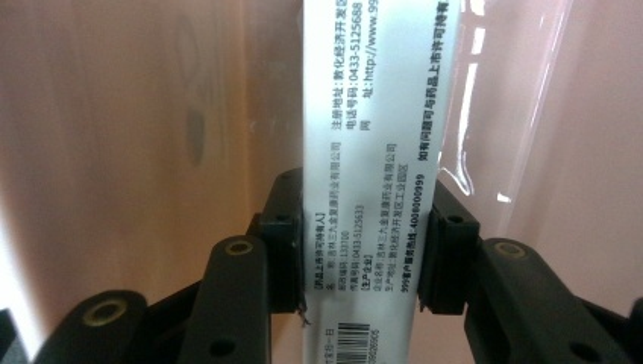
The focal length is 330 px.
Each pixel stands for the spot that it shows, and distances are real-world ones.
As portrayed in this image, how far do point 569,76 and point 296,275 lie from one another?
0.156m

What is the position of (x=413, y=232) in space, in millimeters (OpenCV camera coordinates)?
(22, 12, 77)

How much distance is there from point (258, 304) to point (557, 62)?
173mm

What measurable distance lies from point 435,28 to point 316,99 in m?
0.026

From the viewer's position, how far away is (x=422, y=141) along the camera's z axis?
0.069m

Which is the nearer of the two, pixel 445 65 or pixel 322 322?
pixel 445 65

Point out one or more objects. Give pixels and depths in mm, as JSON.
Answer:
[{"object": "white medicine carton", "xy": [372, 152], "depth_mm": 71}]

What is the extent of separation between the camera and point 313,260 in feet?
0.264

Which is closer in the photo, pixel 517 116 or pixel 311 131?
pixel 311 131

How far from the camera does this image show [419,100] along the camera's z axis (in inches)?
2.61

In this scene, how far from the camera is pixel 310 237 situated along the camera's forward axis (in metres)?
0.078

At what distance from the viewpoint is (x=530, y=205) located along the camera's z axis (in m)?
0.174

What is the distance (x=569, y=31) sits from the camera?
14.7cm

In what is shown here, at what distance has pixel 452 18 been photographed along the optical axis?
6.1 cm

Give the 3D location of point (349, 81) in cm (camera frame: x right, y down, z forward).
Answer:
(0.6, -2.0, 6.5)

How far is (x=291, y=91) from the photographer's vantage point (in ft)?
0.524

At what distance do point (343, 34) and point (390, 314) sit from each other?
6.8 centimetres

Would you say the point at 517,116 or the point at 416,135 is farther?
the point at 517,116
